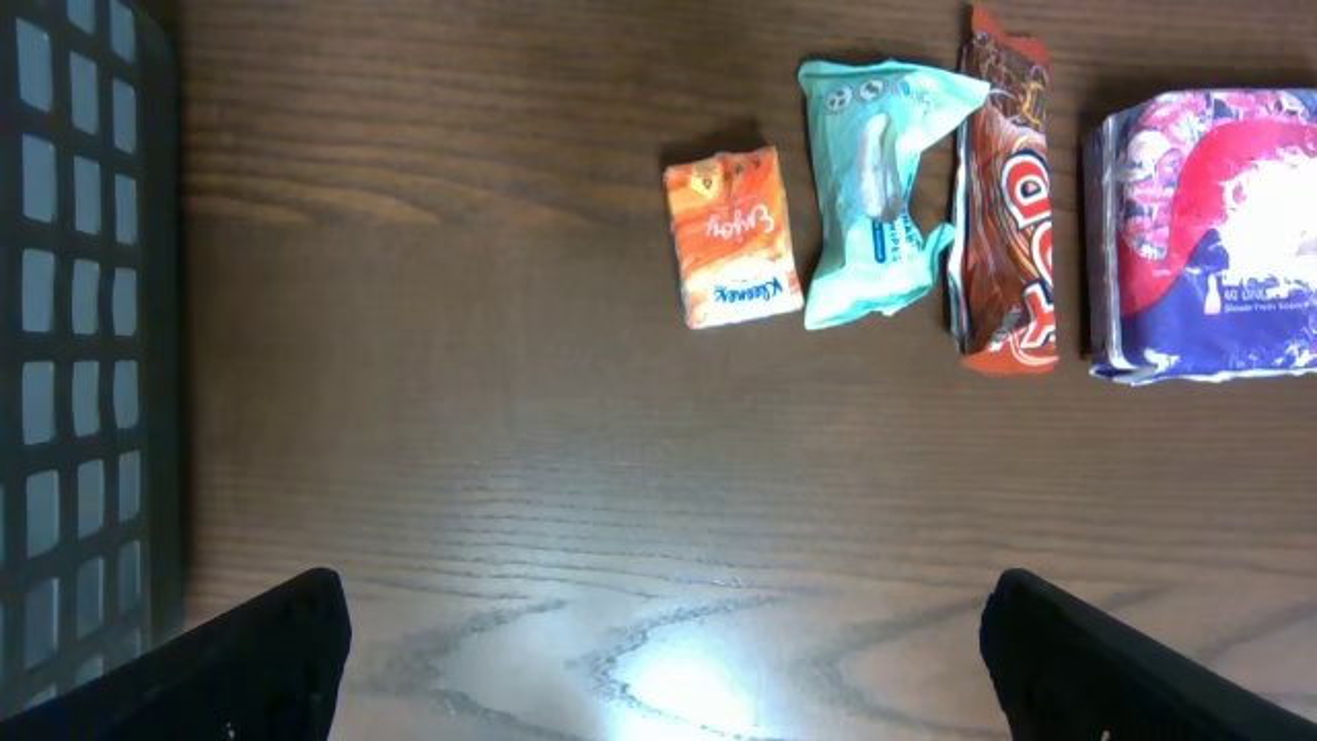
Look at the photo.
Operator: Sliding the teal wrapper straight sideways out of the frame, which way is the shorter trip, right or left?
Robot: right
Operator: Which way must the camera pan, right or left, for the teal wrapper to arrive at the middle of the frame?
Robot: right
